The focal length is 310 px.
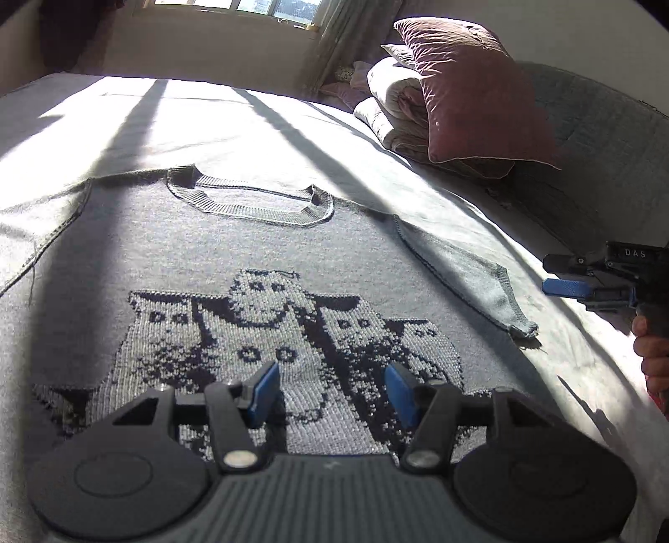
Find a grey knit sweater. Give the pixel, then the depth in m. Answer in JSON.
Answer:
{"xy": [175, 250], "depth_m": 0.203}

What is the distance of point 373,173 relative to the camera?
54.0 centimetres

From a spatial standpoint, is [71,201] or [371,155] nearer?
[71,201]

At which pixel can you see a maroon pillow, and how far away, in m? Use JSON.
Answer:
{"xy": [472, 96], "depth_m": 0.626}

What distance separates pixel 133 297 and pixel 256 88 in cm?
229.3

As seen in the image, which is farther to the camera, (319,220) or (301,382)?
(319,220)

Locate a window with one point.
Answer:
(234,6)

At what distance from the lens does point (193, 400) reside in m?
0.09

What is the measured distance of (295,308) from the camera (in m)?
0.20

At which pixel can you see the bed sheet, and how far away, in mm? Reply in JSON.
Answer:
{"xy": [250, 125], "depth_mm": 566}

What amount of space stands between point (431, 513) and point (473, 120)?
83.7 centimetres

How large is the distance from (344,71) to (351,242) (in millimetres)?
1909

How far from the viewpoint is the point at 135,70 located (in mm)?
1436

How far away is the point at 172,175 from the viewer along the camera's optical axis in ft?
0.89

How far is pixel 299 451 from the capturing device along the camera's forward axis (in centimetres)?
13.1

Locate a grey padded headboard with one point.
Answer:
[606, 146]

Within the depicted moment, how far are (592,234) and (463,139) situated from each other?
0.46m

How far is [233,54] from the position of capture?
1.62 meters

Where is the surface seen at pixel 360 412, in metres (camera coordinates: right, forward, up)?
(0.015, 0.159, -0.063)

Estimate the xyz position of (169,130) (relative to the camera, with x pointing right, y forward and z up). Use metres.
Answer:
(-0.268, 0.412, 0.269)

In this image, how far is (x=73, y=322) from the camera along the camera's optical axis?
131mm

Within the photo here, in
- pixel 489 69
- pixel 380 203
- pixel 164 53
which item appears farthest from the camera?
pixel 164 53

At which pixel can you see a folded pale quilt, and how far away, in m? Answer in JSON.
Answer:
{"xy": [397, 104], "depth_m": 0.784}
